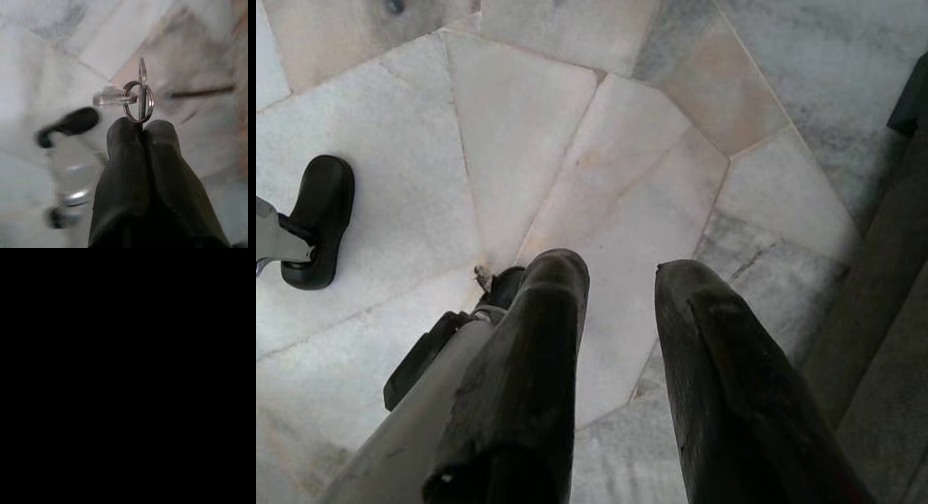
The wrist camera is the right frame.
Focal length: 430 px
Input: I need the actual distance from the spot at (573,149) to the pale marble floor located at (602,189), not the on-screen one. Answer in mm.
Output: About 73 mm, straight-line.
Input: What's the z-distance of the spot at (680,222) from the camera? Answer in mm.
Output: Somewhere near 651 mm.
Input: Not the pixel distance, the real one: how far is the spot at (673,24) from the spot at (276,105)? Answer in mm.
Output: They're about 580 mm apart.
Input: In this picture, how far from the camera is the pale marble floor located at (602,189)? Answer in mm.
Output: That's 638 mm.
